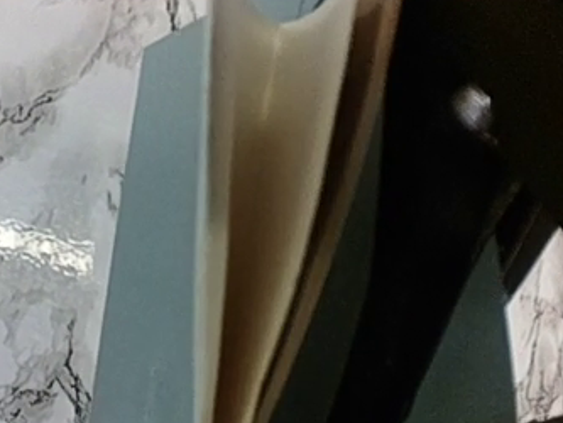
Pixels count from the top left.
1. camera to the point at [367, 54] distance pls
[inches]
2.7 inches.
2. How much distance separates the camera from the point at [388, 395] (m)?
0.079 meters.
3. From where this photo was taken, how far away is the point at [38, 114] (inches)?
8.3 inches.
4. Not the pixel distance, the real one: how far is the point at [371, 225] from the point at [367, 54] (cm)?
2.2 centimeters.
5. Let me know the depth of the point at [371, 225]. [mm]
78 millimeters.
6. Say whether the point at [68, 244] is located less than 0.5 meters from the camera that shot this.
Yes.
